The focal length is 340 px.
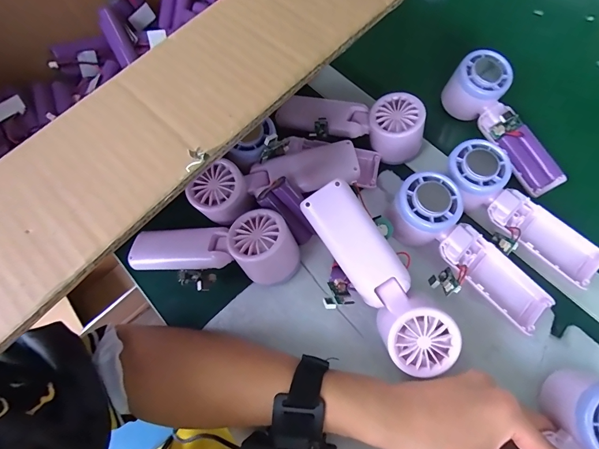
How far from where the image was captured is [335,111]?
1.210 feet

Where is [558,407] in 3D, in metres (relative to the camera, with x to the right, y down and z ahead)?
(0.207, 0.146, 0.266)

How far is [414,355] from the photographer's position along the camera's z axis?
0.838 ft

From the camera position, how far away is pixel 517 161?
35.7 cm

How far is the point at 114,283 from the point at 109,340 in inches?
33.38

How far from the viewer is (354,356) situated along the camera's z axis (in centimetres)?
30.4

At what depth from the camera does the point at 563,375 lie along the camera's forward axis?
28.0 cm

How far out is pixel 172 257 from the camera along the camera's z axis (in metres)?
0.337

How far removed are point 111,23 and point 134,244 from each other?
262 millimetres

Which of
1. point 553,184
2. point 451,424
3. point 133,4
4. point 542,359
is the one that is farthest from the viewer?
point 133,4

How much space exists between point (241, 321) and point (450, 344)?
182 millimetres

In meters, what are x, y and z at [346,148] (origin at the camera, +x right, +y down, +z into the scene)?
(0.046, -0.075, 0.331)

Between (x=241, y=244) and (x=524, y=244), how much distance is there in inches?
10.23

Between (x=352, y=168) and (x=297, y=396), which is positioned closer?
(x=297, y=396)

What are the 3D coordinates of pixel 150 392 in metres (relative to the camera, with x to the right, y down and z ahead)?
(-0.113, 0.127, 0.259)

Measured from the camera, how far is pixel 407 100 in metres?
0.340

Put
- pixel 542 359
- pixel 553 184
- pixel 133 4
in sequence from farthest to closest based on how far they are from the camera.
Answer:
1. pixel 133 4
2. pixel 553 184
3. pixel 542 359

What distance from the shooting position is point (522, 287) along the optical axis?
30.6cm

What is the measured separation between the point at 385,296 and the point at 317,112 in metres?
0.215

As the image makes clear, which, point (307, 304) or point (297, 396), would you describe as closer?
point (297, 396)

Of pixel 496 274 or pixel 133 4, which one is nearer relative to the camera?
pixel 496 274

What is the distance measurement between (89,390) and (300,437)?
5.91 inches

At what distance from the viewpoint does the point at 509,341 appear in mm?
298
